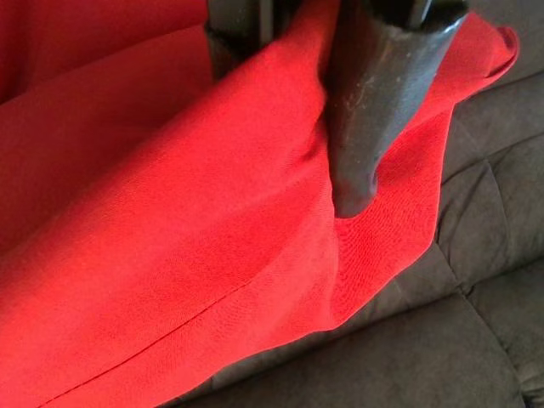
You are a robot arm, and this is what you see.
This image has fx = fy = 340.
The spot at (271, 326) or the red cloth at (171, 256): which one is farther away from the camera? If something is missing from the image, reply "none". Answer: The spot at (271, 326).
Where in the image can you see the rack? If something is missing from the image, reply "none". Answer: none
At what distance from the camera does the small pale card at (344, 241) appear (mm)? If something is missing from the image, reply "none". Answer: none
